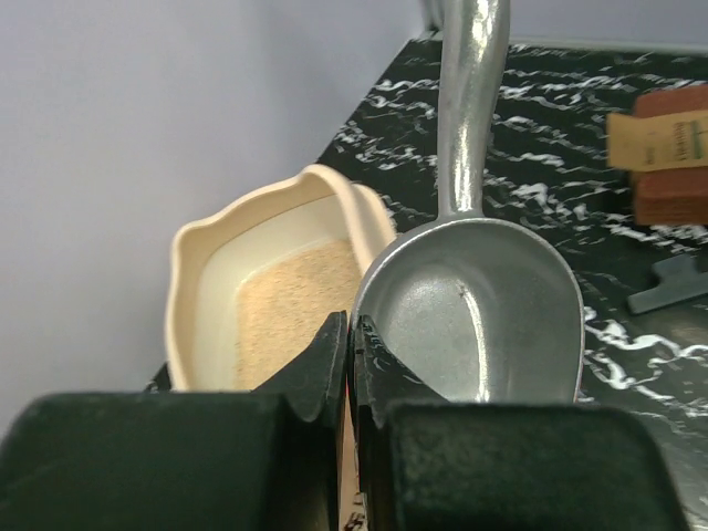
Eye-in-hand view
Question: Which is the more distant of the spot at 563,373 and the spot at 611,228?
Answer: Seen from the camera, of the spot at 563,373 and the spot at 611,228 the further one is the spot at 611,228.

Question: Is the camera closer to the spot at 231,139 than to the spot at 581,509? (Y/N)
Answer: N

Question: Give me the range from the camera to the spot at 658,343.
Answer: From the lens, the spot at 658,343 is about 40.8 cm away.

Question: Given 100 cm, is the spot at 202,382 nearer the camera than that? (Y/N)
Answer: Y

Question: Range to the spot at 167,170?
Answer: The estimated depth of the spot at 167,170 from the camera is 54.4 cm.

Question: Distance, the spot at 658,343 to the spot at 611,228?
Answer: Measured point to point, the spot at 658,343 and the spot at 611,228 are 13.7 cm apart.

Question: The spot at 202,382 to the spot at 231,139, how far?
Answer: Going straight from the spot at 202,382 to the spot at 231,139 covers 32.7 cm.

